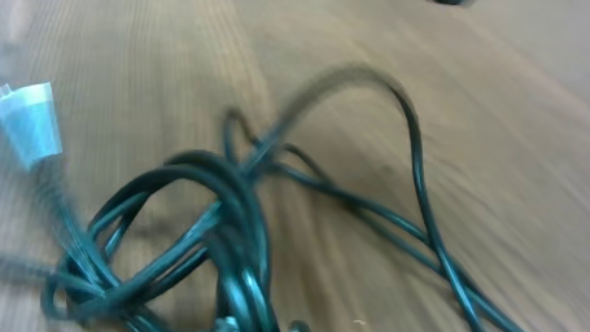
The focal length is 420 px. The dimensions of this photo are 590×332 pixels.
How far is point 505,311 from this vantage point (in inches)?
8.28

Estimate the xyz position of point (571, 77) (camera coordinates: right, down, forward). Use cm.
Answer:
(31.1, -9.9, 49.3)

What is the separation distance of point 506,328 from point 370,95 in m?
0.20

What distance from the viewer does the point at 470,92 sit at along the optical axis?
1.340 feet

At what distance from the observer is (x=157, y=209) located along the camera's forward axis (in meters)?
0.20

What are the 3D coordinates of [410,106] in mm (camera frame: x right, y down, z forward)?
(91, -46, 343)

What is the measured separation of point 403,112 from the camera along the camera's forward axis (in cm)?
33.9

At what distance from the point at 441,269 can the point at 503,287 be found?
0.04m

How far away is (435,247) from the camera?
0.747 ft

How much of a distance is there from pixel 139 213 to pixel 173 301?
4.8 cm

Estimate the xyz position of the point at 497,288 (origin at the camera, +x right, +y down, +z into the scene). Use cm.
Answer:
(10.5, 6.4, 22.1)

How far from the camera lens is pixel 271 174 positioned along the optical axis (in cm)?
23.9

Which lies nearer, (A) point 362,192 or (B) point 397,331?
(B) point 397,331

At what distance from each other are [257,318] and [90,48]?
0.865 feet

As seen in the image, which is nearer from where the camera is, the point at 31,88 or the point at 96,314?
the point at 96,314

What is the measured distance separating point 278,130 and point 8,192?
0.15 m

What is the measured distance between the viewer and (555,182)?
32.5cm

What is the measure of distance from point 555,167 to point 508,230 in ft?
0.38

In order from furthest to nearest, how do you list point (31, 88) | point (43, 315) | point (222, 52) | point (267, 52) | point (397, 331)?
point (267, 52) → point (222, 52) → point (31, 88) → point (397, 331) → point (43, 315)

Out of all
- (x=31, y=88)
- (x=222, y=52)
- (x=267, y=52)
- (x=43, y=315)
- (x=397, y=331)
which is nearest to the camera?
(x=43, y=315)

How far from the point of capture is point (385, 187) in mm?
259

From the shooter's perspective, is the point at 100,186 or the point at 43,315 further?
the point at 100,186

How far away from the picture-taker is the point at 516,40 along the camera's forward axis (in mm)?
562
